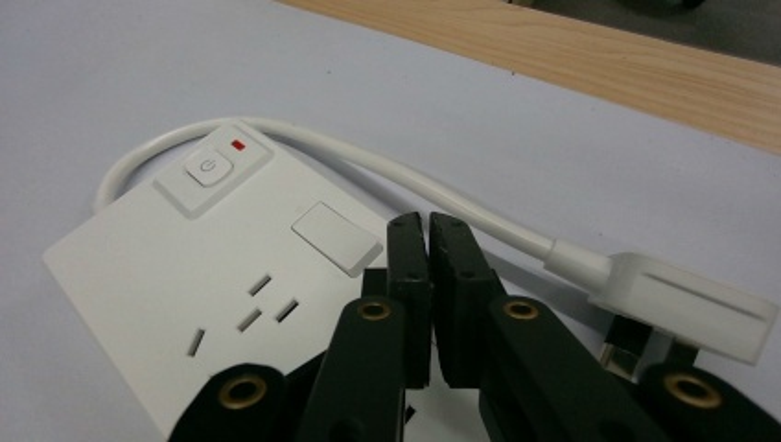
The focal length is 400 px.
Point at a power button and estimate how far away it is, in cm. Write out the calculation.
Location: (207, 166)
Opposite edges: (195, 179), (219, 155)
Size in pixels = sqrt((219 - 195)**2 + (179 - 155)**2) = 34 px
Actual size ~ 1.2 cm
Depth = focal length * actual size / size in pixels = 400 * 1.2 / 34 = 14.1 cm
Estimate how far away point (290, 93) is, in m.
0.21
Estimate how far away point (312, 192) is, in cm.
13.9
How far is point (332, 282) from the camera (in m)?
0.12
